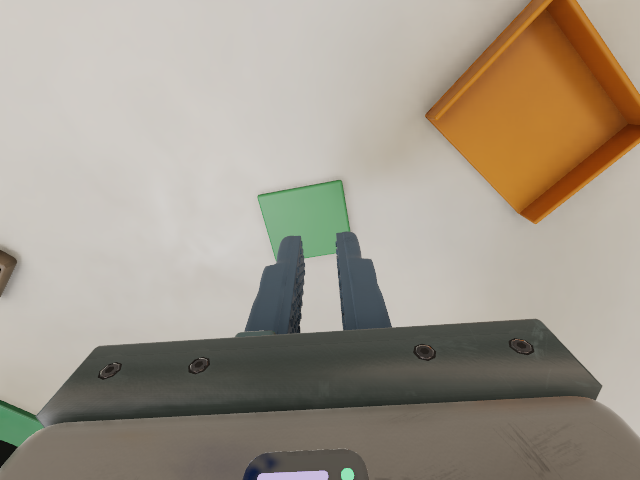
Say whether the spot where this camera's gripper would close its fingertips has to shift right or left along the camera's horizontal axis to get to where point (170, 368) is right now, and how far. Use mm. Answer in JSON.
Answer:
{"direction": "left", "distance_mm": 34}

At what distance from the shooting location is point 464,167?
0.675 feet

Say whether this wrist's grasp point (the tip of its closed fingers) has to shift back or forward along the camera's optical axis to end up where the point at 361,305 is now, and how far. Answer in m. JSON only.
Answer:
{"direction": "back", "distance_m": 0.061}

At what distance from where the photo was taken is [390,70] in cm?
18.2

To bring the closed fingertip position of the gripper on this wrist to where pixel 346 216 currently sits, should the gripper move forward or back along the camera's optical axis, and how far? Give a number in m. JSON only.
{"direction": "forward", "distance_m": 0.054}

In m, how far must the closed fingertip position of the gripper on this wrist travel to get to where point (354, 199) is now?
0.067

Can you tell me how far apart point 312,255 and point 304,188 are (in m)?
0.052

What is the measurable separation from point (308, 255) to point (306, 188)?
0.169ft

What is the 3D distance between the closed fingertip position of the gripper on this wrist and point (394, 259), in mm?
93

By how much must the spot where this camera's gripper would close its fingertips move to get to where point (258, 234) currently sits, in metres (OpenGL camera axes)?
(-0.046, 0.010, -0.066)

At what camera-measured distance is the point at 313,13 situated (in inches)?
6.72

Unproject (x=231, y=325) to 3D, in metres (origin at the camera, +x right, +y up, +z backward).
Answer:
(-0.077, -0.074, -0.268)

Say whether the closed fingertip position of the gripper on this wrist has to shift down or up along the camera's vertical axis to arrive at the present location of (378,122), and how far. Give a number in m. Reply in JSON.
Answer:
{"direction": "up", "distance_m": 0.079}

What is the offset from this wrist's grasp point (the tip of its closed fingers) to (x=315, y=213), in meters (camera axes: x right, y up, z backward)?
(-0.003, 0.024, -0.054)

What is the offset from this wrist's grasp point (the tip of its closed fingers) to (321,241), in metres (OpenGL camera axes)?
(0.001, 0.004, -0.063)

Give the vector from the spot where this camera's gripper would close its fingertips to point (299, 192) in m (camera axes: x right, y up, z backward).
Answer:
(-0.014, 0.038, -0.047)

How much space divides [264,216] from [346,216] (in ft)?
0.191

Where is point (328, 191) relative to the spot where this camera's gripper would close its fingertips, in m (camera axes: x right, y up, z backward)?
(0.006, 0.039, -0.047)

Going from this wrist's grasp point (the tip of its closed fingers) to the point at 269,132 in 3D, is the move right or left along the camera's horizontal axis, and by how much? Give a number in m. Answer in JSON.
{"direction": "left", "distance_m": 0.032}

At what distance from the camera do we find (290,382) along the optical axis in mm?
64
